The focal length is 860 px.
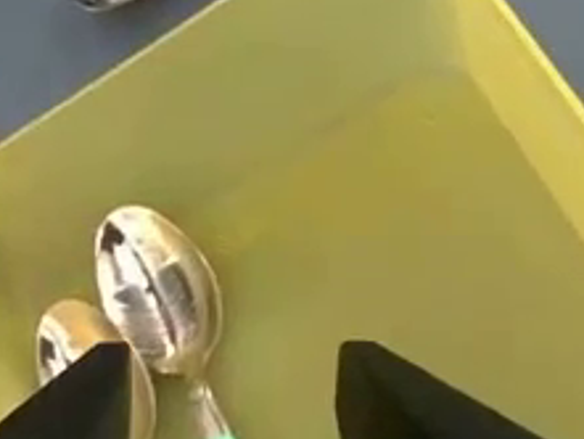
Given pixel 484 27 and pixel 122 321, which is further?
pixel 122 321

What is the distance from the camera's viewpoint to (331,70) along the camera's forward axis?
264 mm

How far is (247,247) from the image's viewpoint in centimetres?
28.0

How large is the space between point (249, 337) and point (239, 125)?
0.216 feet

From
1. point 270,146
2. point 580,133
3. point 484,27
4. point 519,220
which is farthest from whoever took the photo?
point 270,146

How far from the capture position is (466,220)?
0.256 meters

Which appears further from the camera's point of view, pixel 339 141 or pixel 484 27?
pixel 339 141

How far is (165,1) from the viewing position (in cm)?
34.2

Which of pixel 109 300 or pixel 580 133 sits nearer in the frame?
pixel 580 133

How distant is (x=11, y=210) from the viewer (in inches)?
10.48

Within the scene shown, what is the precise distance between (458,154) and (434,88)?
0.96 inches

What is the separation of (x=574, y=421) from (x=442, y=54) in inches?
4.47

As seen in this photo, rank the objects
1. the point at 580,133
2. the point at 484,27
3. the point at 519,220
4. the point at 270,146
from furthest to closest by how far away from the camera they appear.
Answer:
the point at 270,146
the point at 519,220
the point at 484,27
the point at 580,133

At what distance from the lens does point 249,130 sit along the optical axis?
0.891 ft

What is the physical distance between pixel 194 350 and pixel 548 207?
11.1cm

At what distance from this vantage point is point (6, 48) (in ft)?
1.215

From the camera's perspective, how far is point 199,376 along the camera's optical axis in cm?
26.7

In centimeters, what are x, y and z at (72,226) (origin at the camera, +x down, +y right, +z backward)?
(0.2, -7.3, -27.7)

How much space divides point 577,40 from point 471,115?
1.44 inches

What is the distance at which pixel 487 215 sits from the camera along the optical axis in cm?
25.5

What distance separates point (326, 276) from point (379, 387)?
17.3cm

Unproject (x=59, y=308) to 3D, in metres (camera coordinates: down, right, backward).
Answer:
(0.029, -0.075, -0.269)

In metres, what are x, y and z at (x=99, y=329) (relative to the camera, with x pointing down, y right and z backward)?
(0.035, -0.062, -0.266)
